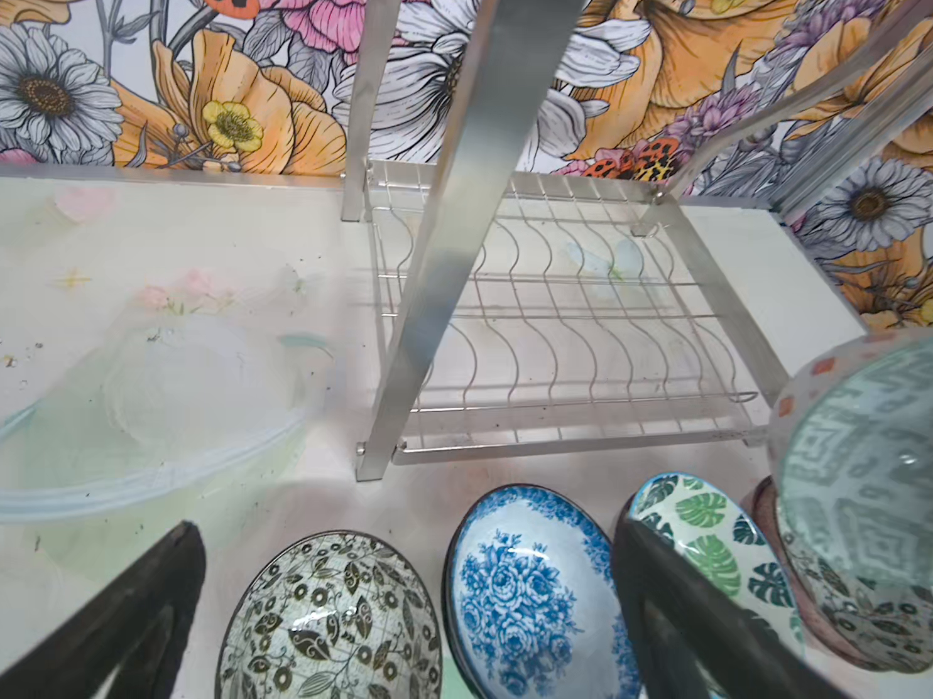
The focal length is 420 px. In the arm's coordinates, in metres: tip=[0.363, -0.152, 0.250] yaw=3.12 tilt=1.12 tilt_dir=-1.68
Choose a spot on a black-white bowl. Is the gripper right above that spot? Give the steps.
Black-white bowl: at (333, 624)
Where the gripper would land: (343, 619)
Error right in the image: about -0.006 m
Error up in the image: about -0.002 m
Image right, in the arm's axes = (cos(yaw), sin(yaw)) = (cos(3.12), sin(3.12)) = (-1.000, 0.022)
Image up, in the arm's axes = (-sin(yaw), cos(yaw)) = (-0.022, -1.000)
Move = error right * image right + error up * image up = -0.006 * (-1.000, 0.022) + (-0.002) * (-0.022, -1.000) = (0.006, 0.002) m
Goal = tip + move = (0.363, -0.152) + (0.006, 0.002) = (0.369, -0.150) m
Distance to move = sqrt(0.006^2 + 0.002^2) = 0.006 m
Lined up (within 0.02 m)? 0.006 < 0.02, so yes
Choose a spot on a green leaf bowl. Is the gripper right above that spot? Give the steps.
Green leaf bowl: at (717, 533)
Where the gripper would land: (343, 619)
Error right in the image: about 0.264 m
Error up in the image: about 0.046 m
Image right, in the arm's axes = (cos(yaw), sin(yaw)) = (cos(3.12), sin(3.12)) = (-1.000, 0.022)
Image up, in the arm's axes = (-sin(yaw), cos(yaw)) = (-0.022, -1.000)
Move = error right * image right + error up * image up = 0.264 * (-1.000, 0.022) + 0.046 * (-0.022, -1.000) = (-0.265, -0.040) m
Goal = tip + move = (0.363, -0.152) + (-0.265, -0.040) = (0.098, -0.192) m
Distance to move = sqrt((-0.265)^2 + (-0.040)^2) = 0.268 m
Lined up (within 0.02 m)? 0.268 >= 0.02, so no
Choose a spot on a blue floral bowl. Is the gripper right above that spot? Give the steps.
Blue floral bowl: at (521, 591)
Where the gripper would land: (343, 619)
Error right in the image: about 0.117 m
Error up in the image: about 0.014 m
Image right, in the arm's axes = (cos(yaw), sin(yaw)) = (cos(3.12), sin(3.12)) = (-1.000, 0.022)
Image up, in the arm's axes = (-sin(yaw), cos(yaw)) = (-0.022, -1.000)
Move = error right * image right + error up * image up = 0.117 * (-1.000, 0.022) + 0.014 * (-0.022, -1.000) = (-0.117, -0.011) m
Goal = tip + move = (0.363, -0.152) + (-0.117, -0.011) = (0.246, -0.163) m
Distance to move = sqrt((-0.117)^2 + (-0.011)^2) = 0.118 m
Lined up (within 0.02 m)? 0.118 >= 0.02, so no
